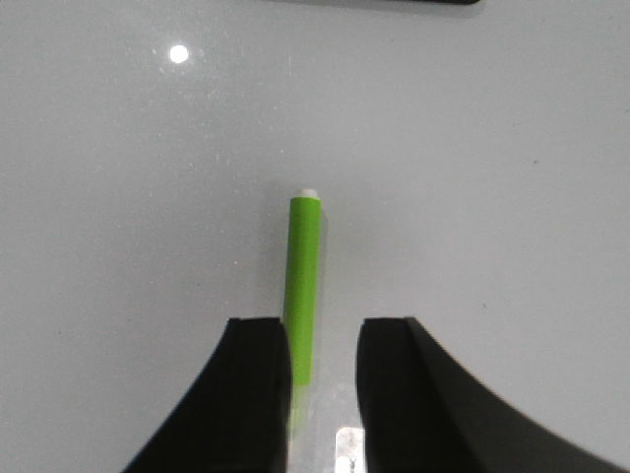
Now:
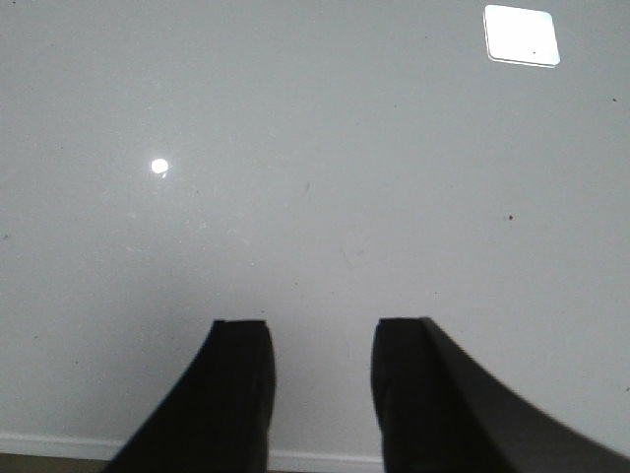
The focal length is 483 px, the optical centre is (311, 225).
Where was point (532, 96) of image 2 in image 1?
out of view
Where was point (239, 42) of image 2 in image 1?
[236, 198]
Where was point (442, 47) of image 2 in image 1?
[562, 178]
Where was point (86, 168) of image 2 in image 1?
[28, 457]
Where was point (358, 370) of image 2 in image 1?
out of view
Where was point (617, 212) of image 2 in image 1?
out of view
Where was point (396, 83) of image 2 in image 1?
[485, 259]
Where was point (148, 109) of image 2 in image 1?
[106, 344]
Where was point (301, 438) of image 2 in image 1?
out of view
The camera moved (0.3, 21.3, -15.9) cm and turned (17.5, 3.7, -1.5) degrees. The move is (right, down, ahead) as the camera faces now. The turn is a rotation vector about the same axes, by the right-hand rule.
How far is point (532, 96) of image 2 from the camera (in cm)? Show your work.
Match in image 1: out of view, so can't triangulate
Estimated depth ~ 40.9 cm
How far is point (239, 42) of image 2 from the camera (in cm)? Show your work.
Match in image 1: (236, 198)
Lens distortion: small
Without the rotation = (236, 198) rotated by (-17.5, -3.7, 1.5) degrees = (199, 346)
Shift in y = 346 - 42 = 304 px
Pixels from centre = 346 - 225 = 121 px
Depth = (focal length * move down - pixels from centre * move ahead) / shift = (483 * 21.3 - 121 * (-15.9)) / 304 = (10287.9 - (-1923.9)) / 304 = 12211.8 / 304 = 40.2 cm
